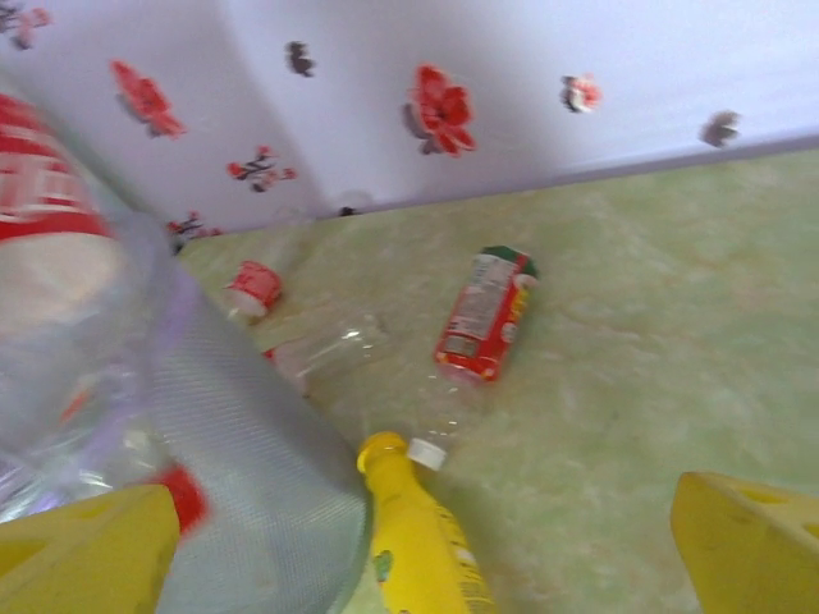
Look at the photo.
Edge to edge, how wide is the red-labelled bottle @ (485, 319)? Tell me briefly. Just about 6.0 cm.
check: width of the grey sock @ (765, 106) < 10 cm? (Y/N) I can't spot any grey sock.
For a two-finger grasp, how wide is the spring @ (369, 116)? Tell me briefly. I can't see the spring here.
